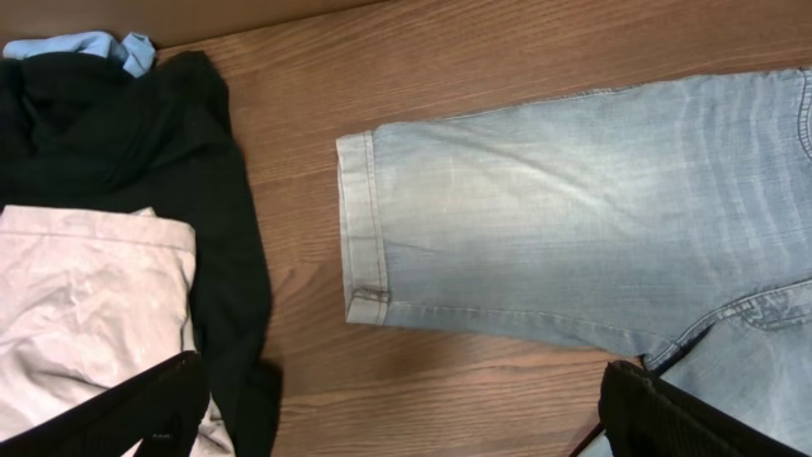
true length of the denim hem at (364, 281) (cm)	18.8
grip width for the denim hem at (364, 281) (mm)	38
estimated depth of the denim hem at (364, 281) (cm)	40.7
